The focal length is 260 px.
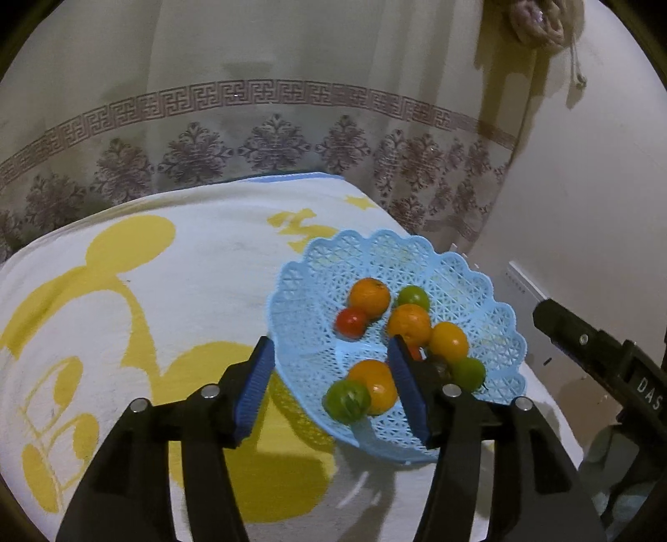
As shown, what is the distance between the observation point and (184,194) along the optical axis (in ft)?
1.12

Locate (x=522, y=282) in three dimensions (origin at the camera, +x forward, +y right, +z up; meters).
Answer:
(0.745, 0.698, -0.028)

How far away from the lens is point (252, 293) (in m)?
0.24

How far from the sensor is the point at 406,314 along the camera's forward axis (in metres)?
0.20

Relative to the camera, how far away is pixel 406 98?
0.38 metres

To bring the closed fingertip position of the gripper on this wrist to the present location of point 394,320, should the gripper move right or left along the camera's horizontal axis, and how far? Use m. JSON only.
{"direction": "right", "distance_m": 0.052}

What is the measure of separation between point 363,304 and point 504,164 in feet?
2.69

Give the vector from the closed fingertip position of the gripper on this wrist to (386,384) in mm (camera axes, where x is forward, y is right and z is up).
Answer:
(28, 37, -38)

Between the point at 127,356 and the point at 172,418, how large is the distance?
17.7 cm

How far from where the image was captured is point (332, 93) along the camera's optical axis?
409 millimetres

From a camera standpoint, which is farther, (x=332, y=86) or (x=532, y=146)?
(x=532, y=146)

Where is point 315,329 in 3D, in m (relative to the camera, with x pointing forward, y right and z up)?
(0.208, -0.012, -0.044)

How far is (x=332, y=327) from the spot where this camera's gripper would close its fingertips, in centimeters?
9.1

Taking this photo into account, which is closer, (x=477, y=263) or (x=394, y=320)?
(x=394, y=320)

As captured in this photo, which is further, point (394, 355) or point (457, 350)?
point (457, 350)

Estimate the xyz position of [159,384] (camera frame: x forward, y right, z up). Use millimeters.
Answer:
(165, -142, -91)

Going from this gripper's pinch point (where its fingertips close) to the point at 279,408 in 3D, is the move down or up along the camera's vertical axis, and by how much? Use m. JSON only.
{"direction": "down", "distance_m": 0.065}

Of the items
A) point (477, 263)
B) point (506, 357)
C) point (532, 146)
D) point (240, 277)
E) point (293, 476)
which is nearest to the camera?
point (293, 476)

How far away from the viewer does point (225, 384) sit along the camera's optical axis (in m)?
0.08

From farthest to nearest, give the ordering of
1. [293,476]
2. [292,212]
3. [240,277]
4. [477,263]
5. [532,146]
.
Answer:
[477,263]
[532,146]
[292,212]
[240,277]
[293,476]

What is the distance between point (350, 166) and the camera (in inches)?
22.03

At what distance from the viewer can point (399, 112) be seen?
399 mm

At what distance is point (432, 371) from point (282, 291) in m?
0.12

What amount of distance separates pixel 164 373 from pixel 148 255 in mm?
161

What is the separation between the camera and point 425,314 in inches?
8.01

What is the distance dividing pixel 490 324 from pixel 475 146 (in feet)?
2.55

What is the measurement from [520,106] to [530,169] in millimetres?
221
